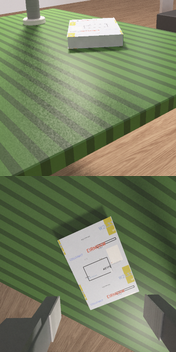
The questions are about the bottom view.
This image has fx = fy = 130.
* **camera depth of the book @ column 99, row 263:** 0.365 m
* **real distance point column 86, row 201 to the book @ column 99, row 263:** 0.180 m
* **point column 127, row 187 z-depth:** 0.354 m
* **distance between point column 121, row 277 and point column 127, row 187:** 0.252 m
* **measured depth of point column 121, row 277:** 0.373 m
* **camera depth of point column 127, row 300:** 0.425 m
